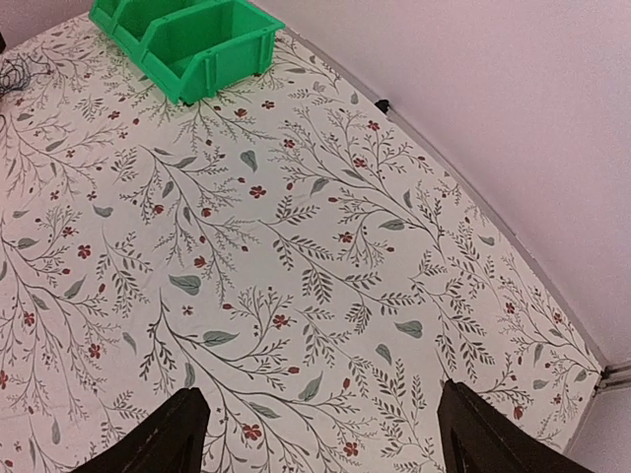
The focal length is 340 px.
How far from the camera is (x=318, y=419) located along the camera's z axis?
269mm

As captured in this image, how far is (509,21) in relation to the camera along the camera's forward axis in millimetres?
278

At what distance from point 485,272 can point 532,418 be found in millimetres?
192

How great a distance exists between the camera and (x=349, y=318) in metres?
0.318

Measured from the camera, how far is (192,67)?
345mm

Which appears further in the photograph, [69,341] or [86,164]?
[86,164]

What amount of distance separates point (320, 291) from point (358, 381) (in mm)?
95

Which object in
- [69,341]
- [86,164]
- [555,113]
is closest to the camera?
[69,341]

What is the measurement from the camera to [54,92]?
1.238 feet

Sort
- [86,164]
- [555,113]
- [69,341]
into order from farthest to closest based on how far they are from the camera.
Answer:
[86,164]
[555,113]
[69,341]

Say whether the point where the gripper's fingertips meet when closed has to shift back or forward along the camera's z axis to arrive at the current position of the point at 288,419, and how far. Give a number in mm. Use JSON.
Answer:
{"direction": "forward", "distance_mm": 171}

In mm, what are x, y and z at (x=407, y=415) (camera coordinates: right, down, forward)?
(87, 174, 283)

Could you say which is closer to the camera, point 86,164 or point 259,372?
point 259,372

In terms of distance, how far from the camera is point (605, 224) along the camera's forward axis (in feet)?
0.995

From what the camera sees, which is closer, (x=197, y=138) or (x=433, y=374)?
(x=433, y=374)

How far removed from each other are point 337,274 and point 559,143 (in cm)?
30.1

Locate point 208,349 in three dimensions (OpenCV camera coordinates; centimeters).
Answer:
(-9.7, 10.4, 28.0)

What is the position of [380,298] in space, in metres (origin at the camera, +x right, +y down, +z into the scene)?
(0.064, 0.065, 0.333)

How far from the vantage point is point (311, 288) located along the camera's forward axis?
324 mm

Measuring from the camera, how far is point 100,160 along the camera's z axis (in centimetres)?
34.2

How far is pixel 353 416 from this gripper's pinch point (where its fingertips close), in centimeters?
21.7

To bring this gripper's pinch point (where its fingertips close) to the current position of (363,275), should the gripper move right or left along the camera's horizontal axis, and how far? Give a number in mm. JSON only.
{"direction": "right", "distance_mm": 46}

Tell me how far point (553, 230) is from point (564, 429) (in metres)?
0.264

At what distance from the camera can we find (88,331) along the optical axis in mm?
260

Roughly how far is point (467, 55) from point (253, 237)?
0.336m

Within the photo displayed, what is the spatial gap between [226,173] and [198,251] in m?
0.098

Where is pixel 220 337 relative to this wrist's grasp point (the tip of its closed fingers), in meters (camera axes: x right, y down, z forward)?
(-0.089, 0.041, 0.193)
